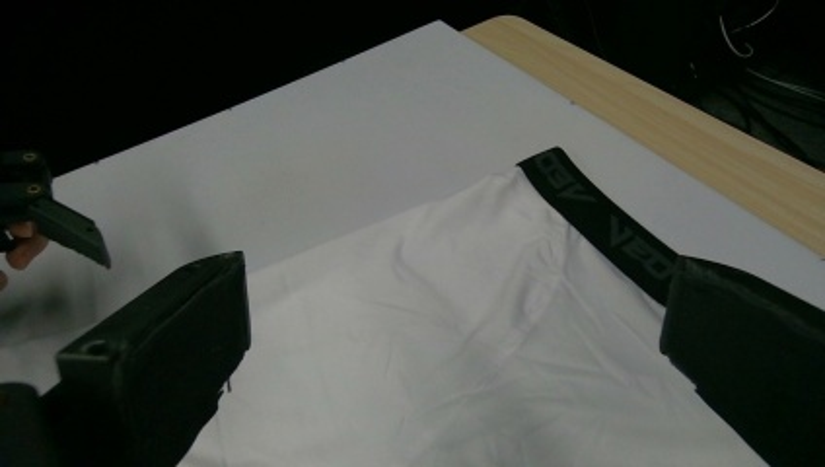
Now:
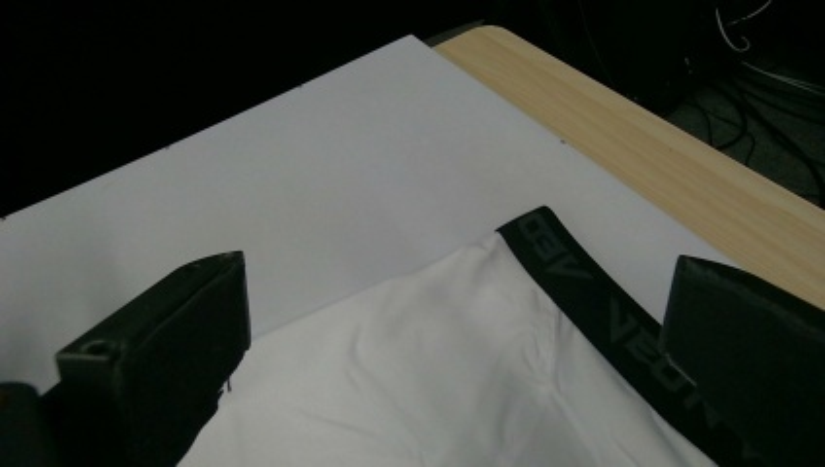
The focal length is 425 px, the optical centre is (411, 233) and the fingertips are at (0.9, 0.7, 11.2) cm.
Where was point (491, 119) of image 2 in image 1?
[511, 85]
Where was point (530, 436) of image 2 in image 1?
[545, 309]
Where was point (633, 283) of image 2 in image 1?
[630, 204]
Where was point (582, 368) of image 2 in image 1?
[587, 263]
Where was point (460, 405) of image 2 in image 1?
[487, 289]
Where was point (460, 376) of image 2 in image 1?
[487, 269]
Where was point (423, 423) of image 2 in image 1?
[457, 302]
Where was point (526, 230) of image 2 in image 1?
[541, 165]
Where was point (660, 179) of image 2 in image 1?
[658, 136]
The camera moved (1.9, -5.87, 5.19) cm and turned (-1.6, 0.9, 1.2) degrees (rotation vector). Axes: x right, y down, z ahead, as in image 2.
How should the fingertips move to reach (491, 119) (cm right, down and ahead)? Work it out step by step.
Same point in image 1: (511, 85)
Lens distortion: small
With the camera's turn undone = (511, 85) rotated by (1.6, -0.9, -1.2) degrees = (502, 70)
Shift in y = 70 - 119 = -49 px
Pixels from centre = 70 - 233 = -163 px
Depth = (focal length · move down - pixels from centre · move ahead) / shift = (425 · (-5.87) - (-163) · 5.19) / (-49) = (-2494.75 - (-845.97)) / (-49) = -1648.78 / (-49) = 33.6 cm
Right of the camera = (x - centre x) · depth / focal length = (491 - 411) · 33.6 / 425 = 6.3 cm
Down from the camera = (y - centre y) · depth / focal length = (119 - 233) · 33.6 / 425 = -9.0 cm
Offset = (right, down, depth) - fingertips = (6.3, -9.0, 33.6) - (0.9, 0.7, 11.2) = (5.4, -9.7, 22.4) cm
Would closing now pinch that exact spot? no
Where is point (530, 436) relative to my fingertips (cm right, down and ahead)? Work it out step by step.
Same point in image 1: (545, 309)
Lens distortion: small
With the camera's turn undone = (545, 309) rotated by (1.6, -0.9, -1.2) degrees = (539, 294)
Shift in y = 294 - 436 = -142 px
Pixels from centre = 294 - 233 = 61 px
Depth = (focal length · move down - pixels from centre · move ahead) / shift = (425 · (-5.87) - 61 · 5.19) / (-142) = (-2494.75 - 316.59) / (-142) = -2811.34 / (-142) = 19.8 cm
Right of the camera ≈ 5.6 cm
Down from the camera ≈ 9.6 cm
Offset = (right, down, depth) - fingertips = (5.6, 9.6, 19.8) - (0.9, 0.7, 11.2) = (4.7, 8.9, 8.6) cm
Would closing now pinch that exact spot? no
